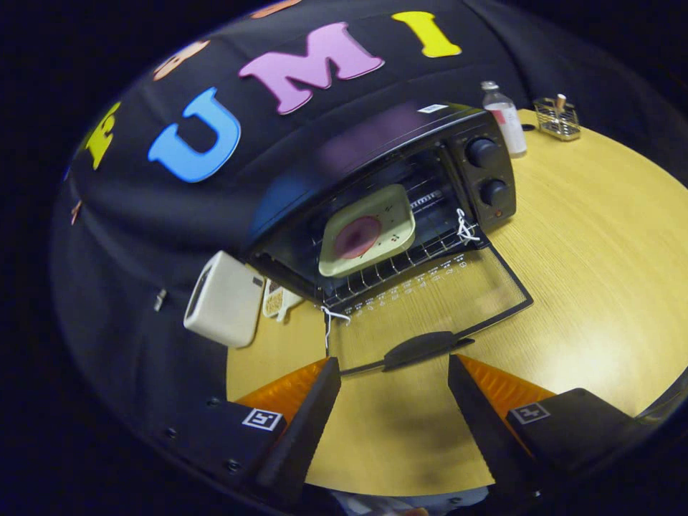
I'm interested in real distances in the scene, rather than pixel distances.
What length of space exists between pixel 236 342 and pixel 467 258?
20.12 inches

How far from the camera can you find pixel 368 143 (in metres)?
0.232

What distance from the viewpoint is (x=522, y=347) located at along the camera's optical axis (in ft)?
0.588

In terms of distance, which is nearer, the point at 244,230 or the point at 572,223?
the point at 572,223

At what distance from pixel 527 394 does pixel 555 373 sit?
15.6 cm

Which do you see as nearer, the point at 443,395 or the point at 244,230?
the point at 443,395

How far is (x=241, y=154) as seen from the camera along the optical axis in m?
0.593

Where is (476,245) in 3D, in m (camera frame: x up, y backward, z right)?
(0.019, -0.248, 0.156)

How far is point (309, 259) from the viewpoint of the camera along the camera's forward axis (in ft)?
1.199

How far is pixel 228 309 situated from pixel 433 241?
43.9 centimetres

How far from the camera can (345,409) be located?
258 millimetres

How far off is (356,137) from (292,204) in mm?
144

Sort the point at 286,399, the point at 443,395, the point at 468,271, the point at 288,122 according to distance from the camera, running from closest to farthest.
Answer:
the point at 286,399, the point at 443,395, the point at 468,271, the point at 288,122

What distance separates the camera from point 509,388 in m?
0.075

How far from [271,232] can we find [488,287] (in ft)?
0.873

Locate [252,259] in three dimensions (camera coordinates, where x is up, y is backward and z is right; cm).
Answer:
(-0.1, -27.2, -11.2)

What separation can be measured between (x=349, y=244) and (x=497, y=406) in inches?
11.37

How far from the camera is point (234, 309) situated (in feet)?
1.558

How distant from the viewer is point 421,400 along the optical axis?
212mm

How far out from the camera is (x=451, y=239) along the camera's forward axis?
262mm

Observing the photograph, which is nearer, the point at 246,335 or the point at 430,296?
the point at 430,296

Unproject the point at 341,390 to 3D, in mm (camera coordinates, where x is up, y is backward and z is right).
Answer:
(-211, -281, -13)

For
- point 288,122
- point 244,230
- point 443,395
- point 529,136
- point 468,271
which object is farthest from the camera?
point 244,230
